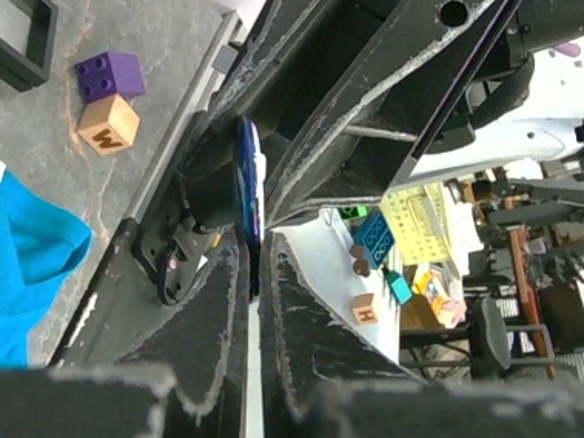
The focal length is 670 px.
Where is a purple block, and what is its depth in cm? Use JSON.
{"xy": [111, 77], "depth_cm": 49.0}
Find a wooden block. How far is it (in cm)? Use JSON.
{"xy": [111, 121], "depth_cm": 47.9}
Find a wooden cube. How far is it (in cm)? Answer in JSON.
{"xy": [365, 306], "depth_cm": 91.0}
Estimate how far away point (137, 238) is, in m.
0.512
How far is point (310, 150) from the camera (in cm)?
15.9
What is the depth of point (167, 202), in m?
0.553
